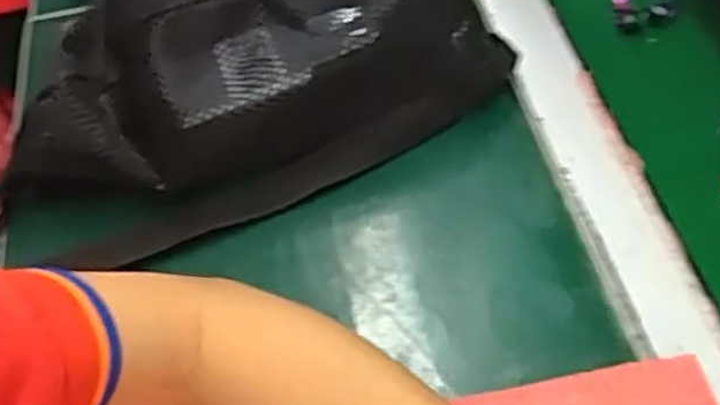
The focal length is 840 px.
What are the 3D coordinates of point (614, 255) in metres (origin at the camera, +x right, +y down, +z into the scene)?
(0.125, 0.026, 0.403)

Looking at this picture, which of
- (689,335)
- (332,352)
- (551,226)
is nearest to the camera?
(332,352)

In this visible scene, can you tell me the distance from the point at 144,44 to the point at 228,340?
0.612ft

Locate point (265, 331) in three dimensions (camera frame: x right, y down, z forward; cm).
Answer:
(-3.6, 5.0, 32.5)

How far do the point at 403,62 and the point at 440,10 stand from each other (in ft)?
0.12

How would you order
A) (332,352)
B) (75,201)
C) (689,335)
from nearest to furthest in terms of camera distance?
(332,352) < (689,335) < (75,201)

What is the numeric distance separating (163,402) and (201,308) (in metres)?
0.04

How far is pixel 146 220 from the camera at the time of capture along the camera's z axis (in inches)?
18.65

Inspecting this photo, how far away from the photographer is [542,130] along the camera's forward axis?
0.47 metres

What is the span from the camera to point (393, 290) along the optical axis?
0.41 meters

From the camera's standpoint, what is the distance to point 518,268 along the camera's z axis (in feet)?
1.34

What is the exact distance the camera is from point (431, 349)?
0.38 metres

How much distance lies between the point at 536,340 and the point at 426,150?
0.13 metres

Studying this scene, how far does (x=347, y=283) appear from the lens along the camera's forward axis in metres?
0.41

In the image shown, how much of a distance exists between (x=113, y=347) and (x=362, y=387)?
8.9 cm

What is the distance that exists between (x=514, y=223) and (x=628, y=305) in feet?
0.24

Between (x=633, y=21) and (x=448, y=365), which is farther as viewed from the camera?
(x=633, y=21)

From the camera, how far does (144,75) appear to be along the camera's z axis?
44.0 centimetres

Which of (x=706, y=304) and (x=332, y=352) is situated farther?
(x=706, y=304)

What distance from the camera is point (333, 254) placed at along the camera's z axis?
1.369 ft

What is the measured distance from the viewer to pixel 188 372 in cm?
32.3

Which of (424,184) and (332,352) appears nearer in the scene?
(332,352)

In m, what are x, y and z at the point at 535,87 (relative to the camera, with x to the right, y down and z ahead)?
(0.103, -0.068, 0.486)
